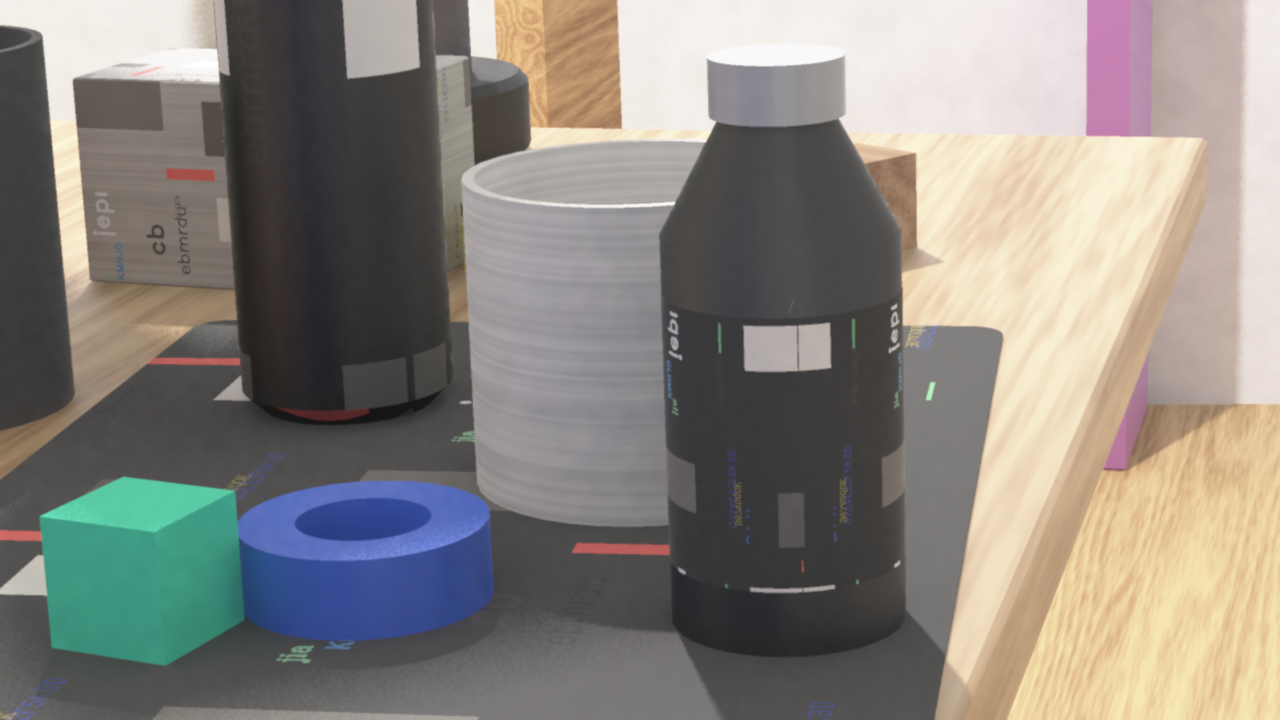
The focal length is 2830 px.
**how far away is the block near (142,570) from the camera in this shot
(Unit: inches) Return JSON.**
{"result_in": 24.5}

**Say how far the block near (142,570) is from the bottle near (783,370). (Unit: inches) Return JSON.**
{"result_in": 5.8}

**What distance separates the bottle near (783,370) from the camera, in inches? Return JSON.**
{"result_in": 23.7}

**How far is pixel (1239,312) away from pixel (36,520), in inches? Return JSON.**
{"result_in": 116.0}

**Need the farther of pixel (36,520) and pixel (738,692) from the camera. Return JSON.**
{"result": "pixel (36,520)"}

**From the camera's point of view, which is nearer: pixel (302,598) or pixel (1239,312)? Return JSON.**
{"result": "pixel (302,598)"}

